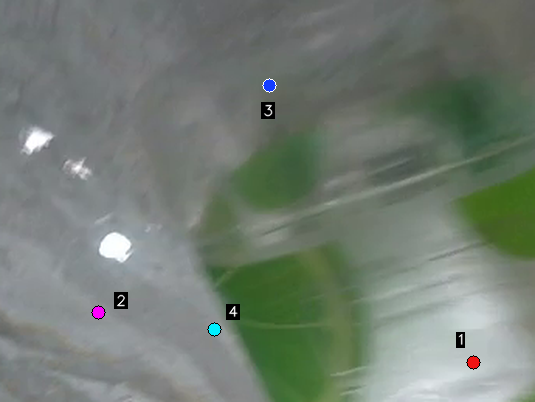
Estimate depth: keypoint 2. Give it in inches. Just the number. 6.0
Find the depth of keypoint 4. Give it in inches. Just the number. 6.0
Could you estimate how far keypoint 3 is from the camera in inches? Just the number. 5.1
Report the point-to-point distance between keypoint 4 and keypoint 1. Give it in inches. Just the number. 3.1
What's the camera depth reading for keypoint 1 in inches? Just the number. 3.5
